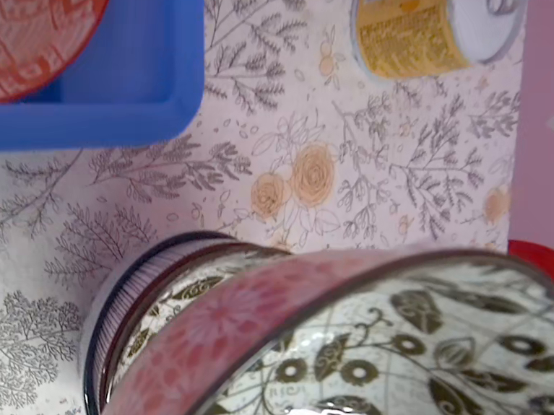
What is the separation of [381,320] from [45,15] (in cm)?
16.0

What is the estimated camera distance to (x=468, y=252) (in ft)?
0.321

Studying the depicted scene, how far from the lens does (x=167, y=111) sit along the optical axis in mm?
162

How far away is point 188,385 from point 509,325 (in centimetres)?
7.7

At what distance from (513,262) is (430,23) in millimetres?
267

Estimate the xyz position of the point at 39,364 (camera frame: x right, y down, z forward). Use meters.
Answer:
(-0.122, 0.078, 0.230)

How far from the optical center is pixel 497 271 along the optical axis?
4.17 inches

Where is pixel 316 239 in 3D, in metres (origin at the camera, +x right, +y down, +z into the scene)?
(0.023, 0.023, 0.374)

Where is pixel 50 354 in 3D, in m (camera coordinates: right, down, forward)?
(-0.117, 0.073, 0.235)

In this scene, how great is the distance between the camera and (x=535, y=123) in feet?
1.949

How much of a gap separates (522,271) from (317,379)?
2.37 inches

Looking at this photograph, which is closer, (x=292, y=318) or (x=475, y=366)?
(x=292, y=318)

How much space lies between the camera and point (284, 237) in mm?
353

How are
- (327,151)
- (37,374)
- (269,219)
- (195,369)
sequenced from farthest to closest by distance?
(327,151)
(269,219)
(37,374)
(195,369)

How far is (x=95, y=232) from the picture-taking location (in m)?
0.250

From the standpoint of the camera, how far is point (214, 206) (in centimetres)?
30.7

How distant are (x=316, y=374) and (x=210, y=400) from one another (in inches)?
3.06

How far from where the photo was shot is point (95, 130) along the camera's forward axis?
144mm

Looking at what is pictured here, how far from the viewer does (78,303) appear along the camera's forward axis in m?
0.245

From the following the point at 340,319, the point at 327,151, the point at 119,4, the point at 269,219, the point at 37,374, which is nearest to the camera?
the point at 340,319

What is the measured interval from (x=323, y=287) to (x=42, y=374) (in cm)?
20.8

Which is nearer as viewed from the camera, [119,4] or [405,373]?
[405,373]

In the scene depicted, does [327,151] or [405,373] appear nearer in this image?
[405,373]
